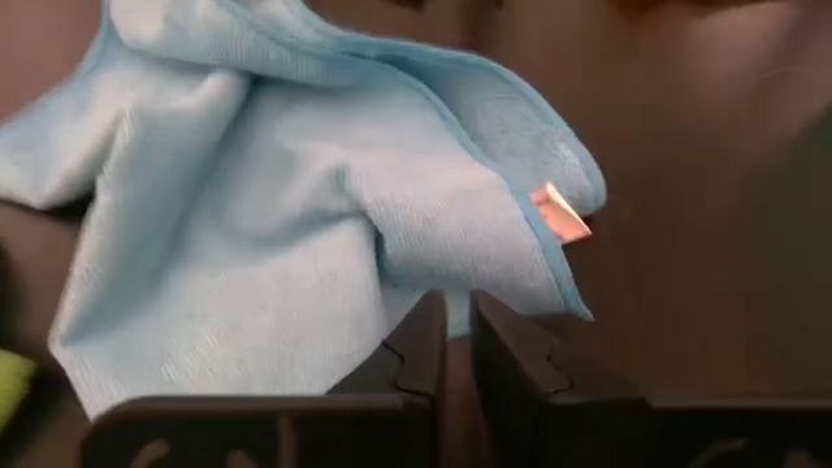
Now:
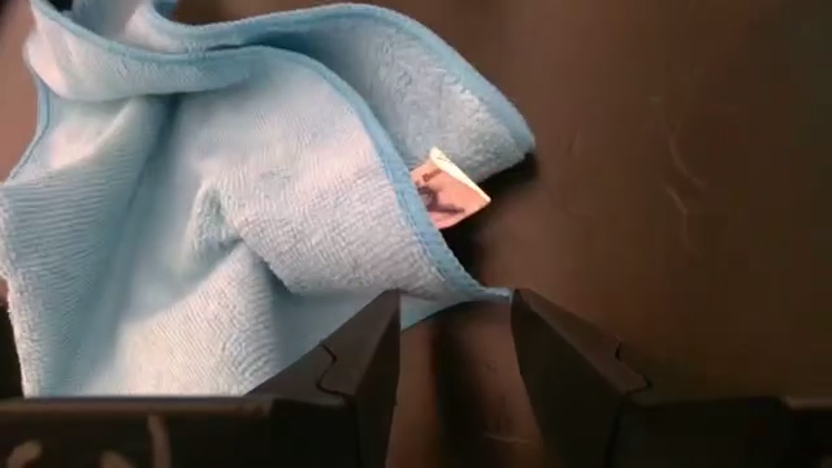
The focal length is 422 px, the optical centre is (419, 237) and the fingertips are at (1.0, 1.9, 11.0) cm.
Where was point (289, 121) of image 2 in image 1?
[394, 131]
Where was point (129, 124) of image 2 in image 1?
[222, 90]
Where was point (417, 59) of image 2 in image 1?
[522, 115]
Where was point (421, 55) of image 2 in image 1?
[527, 113]
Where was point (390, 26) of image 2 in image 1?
[507, 85]
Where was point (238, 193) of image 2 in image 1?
[371, 174]
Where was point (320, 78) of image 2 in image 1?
[429, 105]
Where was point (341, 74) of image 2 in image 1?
[449, 108]
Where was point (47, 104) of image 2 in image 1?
[103, 47]
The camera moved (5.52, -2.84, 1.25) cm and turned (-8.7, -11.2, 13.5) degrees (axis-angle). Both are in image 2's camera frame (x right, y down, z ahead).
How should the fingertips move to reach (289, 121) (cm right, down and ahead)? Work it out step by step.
In image 1: (394, 131)
Lens distortion: small
Without the rotation = (394, 131) rotated by (8.7, 11.2, -13.5) degrees = (444, 59)
Parallax in x = 444 - 289 = 155 px
Pixels from centre = 444 - 419 = 25 px
Depth = (focal length * move right - pixels from centre * move ahead) / parallax = (422 * 5.52 - 25 * 1.25) / 155 = (2329.44 - 31.25) / 155 = 2298.19 / 155 = 14.8 cm
Right of the camera = (x - centre x) * depth / focal length = (289 - 419) * 14.8 / 422 = -4.6 cm
Down from the camera = (y - centre y) * depth / focal length = (121 - 237) * 14.8 / 422 = -4.1 cm
Offset = (right, down, depth) - fingertips = (-4.6, -4.1, 14.8) - (1.0, 1.9, 11.0) = (-5.6, -6.0, 3.8) cm
Would closing now pinch that exact spot? no
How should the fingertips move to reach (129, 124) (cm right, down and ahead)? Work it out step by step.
In image 1: (222, 90)
Lens distortion: small
Without the rotation = (222, 90) rotated by (8.7, 11.2, -13.5) degrees = (272, 70)
Parallax in x = 272 - 129 = 143 px
Pixels from centre = 272 - 419 = -147 px
Depth = (focal length * move right - pixels from centre * move ahead) / parallax = (422 * 5.52 - (-147) * 1.25) / 143 = (2329.44 - (-183.75)) / 143 = 2513.19 / 143 = 17.6 cm
Right of the camera ≈ -12.3 cm
Down from the camera ≈ -4.8 cm
Offset = (right, down, depth) - fingertips = (-12.3, -4.8, 17.6) - (1.0, 1.9, 11.0) = (-13.3, -6.7, 6.6) cm
Would closing now pinch that exact spot? no
